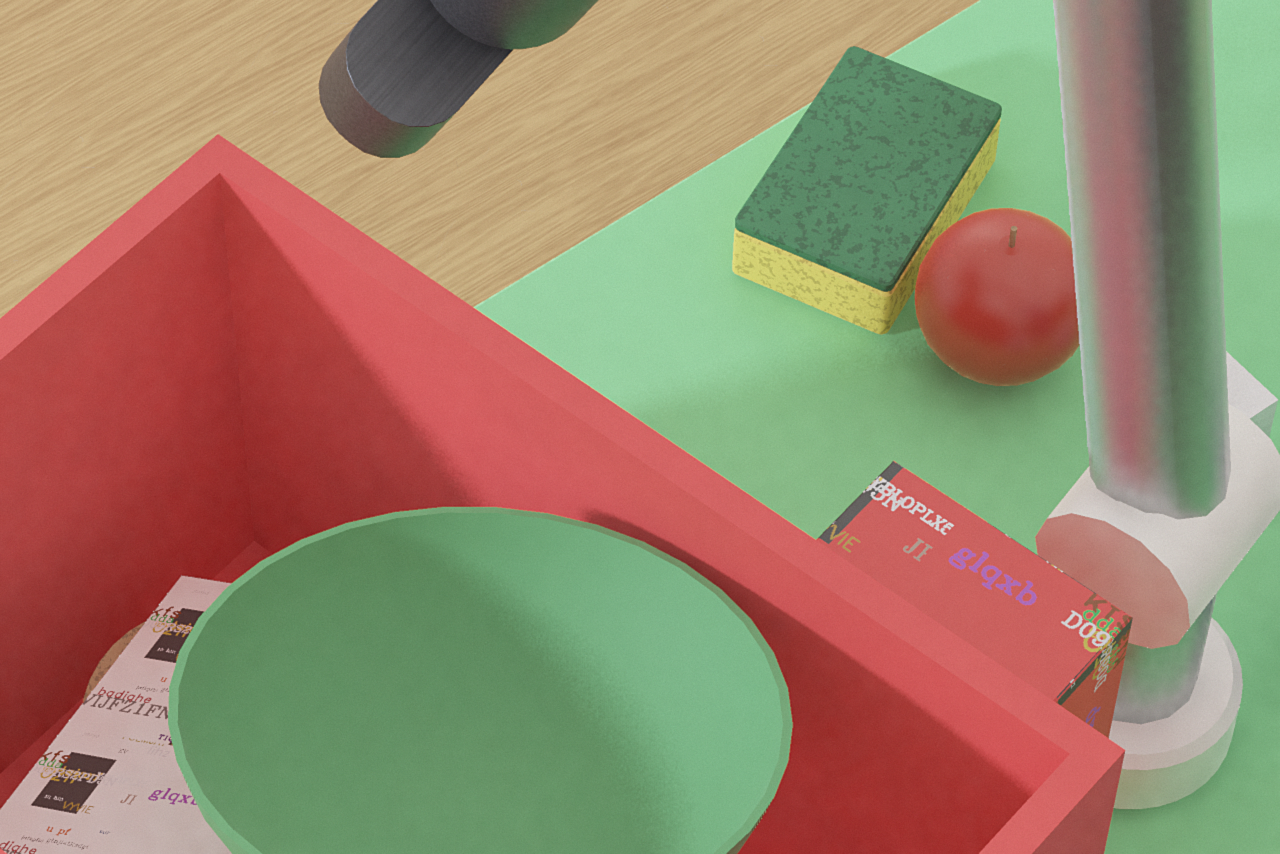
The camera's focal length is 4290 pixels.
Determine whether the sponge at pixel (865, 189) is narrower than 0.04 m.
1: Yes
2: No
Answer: 2: No
